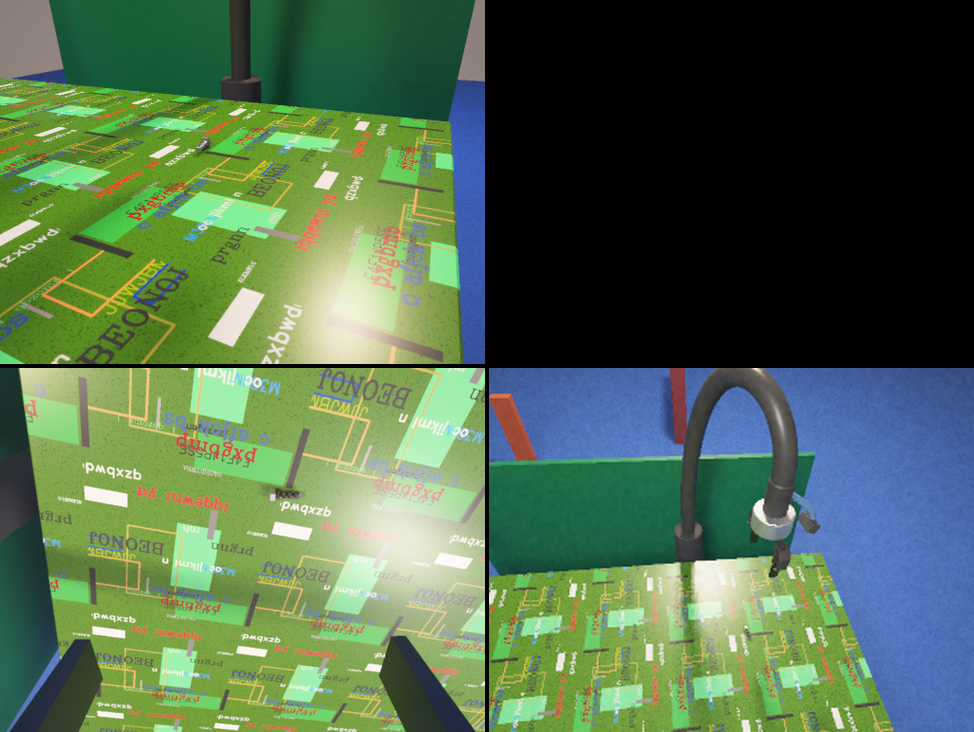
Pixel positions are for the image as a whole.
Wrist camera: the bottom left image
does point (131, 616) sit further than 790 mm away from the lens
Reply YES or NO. NO
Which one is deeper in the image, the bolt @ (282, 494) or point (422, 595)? Point (422, 595)
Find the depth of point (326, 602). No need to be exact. 410 mm
